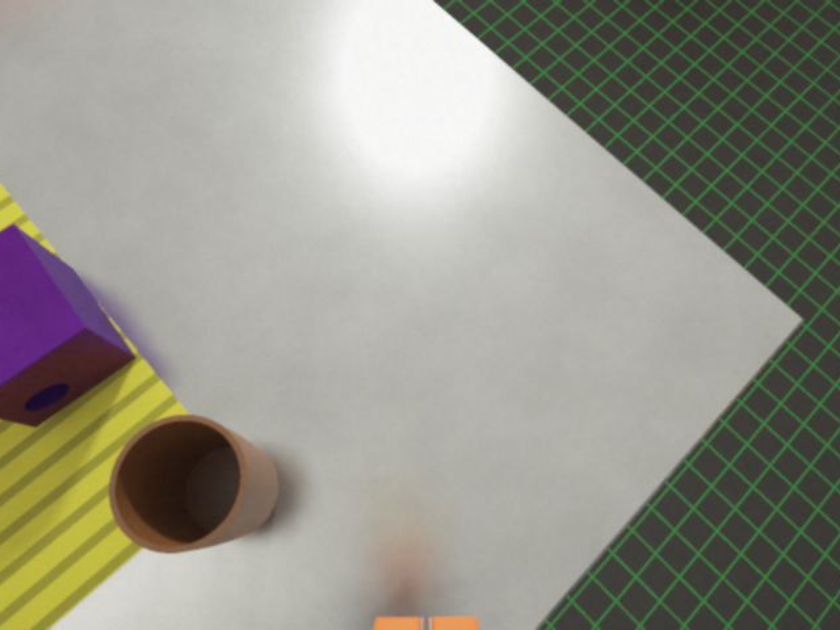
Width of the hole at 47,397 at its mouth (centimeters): 2 cm
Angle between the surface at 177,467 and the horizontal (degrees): 87 deg
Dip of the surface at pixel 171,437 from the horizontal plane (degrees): 89 deg
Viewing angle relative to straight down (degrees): 17 deg
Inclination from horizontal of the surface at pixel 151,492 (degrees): 89 deg
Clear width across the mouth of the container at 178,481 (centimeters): 5 cm
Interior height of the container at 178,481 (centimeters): 8 cm
